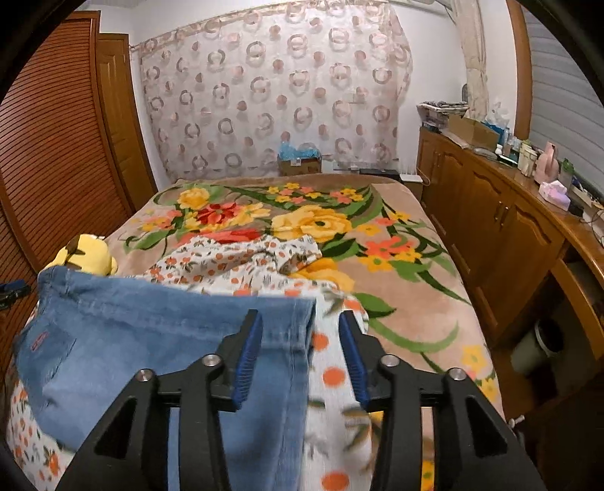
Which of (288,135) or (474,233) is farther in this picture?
(288,135)

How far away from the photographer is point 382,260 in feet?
2.16

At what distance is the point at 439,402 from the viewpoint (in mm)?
61

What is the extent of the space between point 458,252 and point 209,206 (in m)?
1.41

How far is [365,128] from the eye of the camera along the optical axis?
1.59 metres

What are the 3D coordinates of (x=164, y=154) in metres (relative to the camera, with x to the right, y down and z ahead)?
(-1.269, -0.976, 1.798)

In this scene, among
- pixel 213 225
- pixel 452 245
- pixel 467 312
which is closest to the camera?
pixel 467 312

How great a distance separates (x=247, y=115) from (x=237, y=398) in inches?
77.81

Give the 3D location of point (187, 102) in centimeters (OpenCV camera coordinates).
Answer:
(-94.4, -130.9, 148.7)

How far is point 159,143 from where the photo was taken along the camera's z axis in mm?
1720

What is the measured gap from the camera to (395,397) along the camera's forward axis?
60mm

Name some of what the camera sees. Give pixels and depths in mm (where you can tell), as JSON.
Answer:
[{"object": "flowered blanket", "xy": [340, 227], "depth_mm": 804}, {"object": "pants", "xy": [132, 325]}, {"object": "wooden sideboard", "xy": [502, 227]}]

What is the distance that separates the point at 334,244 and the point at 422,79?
1723 millimetres

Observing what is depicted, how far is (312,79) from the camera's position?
1.40m

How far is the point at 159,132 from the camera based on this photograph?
1.64 meters

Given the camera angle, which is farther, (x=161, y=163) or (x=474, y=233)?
(x=161, y=163)

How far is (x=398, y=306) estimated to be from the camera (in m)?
0.52

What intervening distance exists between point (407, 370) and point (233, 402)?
60mm
